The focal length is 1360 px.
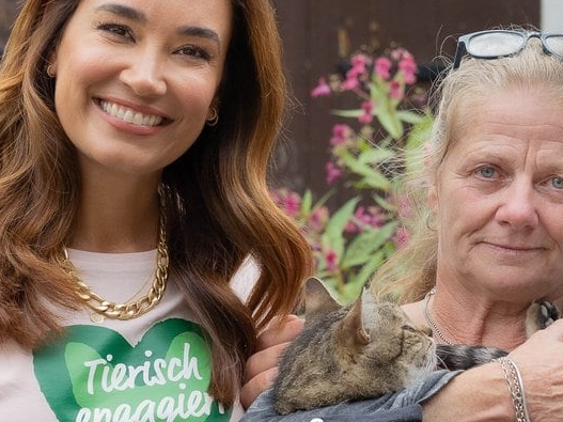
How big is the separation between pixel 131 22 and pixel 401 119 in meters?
2.33

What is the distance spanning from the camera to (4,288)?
2457 mm

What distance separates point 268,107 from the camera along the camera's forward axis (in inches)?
109

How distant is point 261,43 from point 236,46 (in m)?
0.06

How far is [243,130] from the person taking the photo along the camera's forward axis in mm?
2818

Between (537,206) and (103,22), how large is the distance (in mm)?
862

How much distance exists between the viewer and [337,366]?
2.49 m

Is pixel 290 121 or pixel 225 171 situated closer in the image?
pixel 225 171

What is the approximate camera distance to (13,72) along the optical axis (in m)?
2.68

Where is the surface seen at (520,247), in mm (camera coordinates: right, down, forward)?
(442, 68, 2498)

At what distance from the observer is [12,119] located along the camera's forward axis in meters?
2.66

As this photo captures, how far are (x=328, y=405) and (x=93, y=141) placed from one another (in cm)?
64

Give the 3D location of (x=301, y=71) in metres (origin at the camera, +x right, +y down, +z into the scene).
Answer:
(0.09, -0.61, 6.00)

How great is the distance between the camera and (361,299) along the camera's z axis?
2.51 metres

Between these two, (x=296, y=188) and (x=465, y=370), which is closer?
(x=465, y=370)

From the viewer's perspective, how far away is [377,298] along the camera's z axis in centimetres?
281

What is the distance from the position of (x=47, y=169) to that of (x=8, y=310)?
290 millimetres

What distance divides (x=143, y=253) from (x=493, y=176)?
2.27ft

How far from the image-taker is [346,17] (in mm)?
6052

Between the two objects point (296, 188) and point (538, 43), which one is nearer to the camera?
point (538, 43)

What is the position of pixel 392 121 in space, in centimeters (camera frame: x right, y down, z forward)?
(37, -30, 455)
